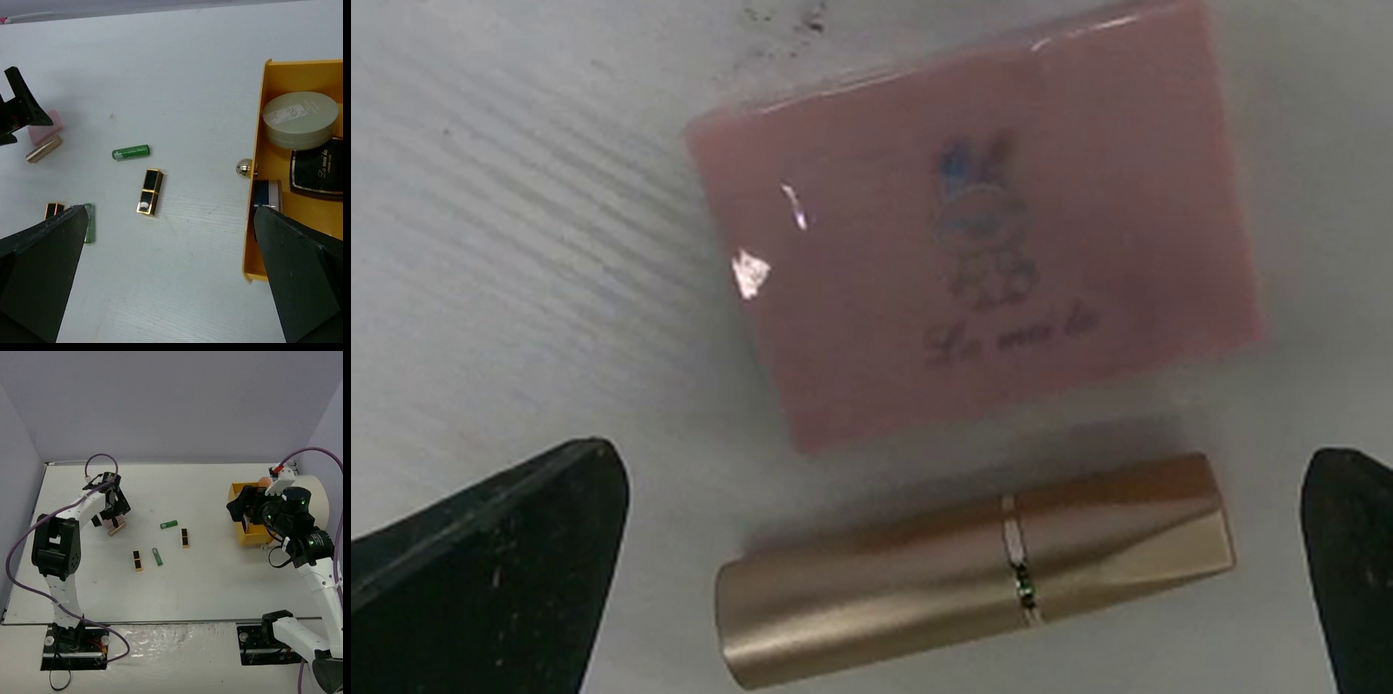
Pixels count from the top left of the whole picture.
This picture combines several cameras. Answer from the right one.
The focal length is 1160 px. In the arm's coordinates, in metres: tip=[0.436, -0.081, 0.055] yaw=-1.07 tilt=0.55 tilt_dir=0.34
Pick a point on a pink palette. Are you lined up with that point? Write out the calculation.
Pink palette: pixel (983, 205)
Spot straight below the gripper: (952, 390)
Error right in the image ≈ 0.004 m
Error up in the image ≈ 0.028 m
Image right, in the arm's axes = (cos(yaw), sin(yaw)) = (cos(-1.07), sin(-1.07)) = (0.480, -0.877)
Image up, in the arm's axes = (-sin(yaw), cos(yaw)) = (0.877, 0.480)
Move = error right × image right + error up × image up = 0.004 × (0.480, -0.877) + 0.028 × (0.877, 0.480) = (0.026, 0.010) m
New position = tip + move = (0.436, -0.081) + (0.026, 0.010) = (0.462, -0.071) m
Length of the move = √(0.026² + 0.010²) = 0.028 m
Lined up (within 0.02 m)? 0.028 ≥ 0.02, so no
